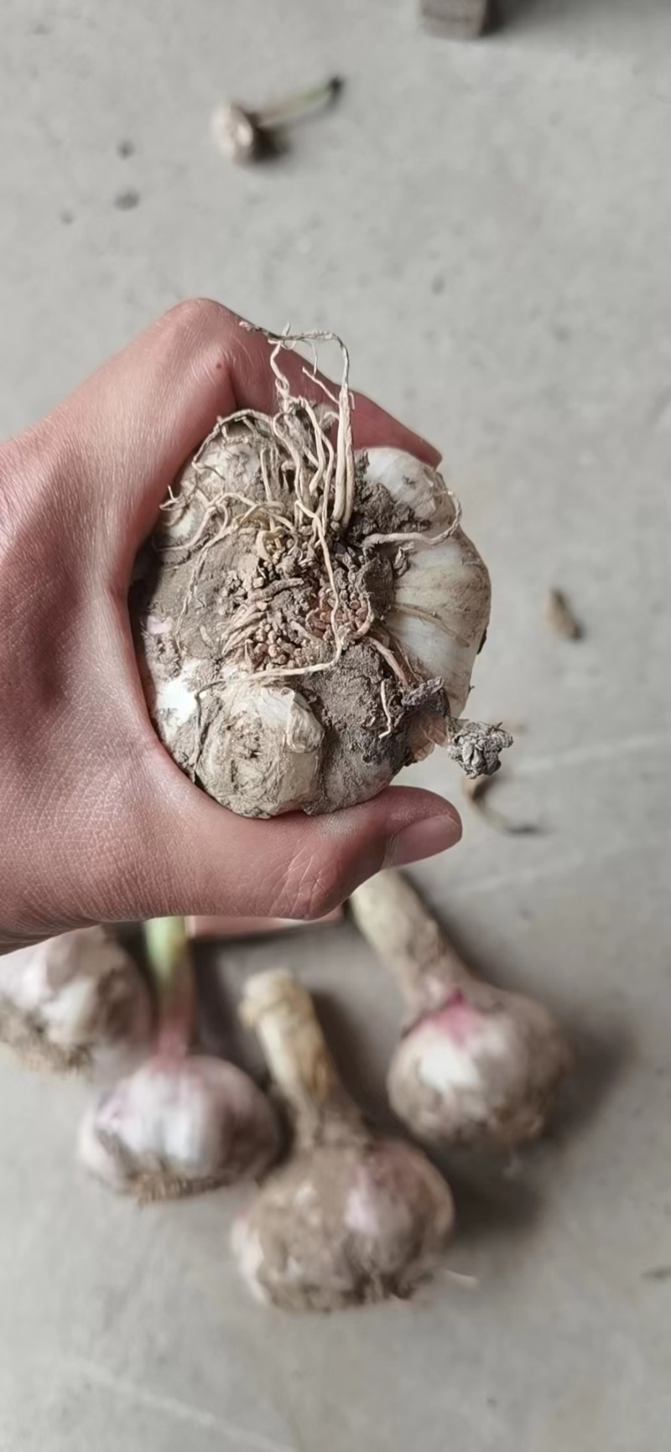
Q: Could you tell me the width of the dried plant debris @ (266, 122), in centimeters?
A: 2.0 centimetres
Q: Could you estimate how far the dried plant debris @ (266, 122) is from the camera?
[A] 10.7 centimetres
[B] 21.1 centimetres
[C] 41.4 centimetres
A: C
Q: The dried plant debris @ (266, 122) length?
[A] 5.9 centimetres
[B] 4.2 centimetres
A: B
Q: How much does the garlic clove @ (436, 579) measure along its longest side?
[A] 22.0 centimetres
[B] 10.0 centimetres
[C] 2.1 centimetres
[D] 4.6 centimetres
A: D
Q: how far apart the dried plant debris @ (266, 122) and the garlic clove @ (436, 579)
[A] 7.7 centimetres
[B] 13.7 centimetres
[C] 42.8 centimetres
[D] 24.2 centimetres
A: D
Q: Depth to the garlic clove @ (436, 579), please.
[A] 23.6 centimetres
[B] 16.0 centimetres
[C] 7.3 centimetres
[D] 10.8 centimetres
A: A
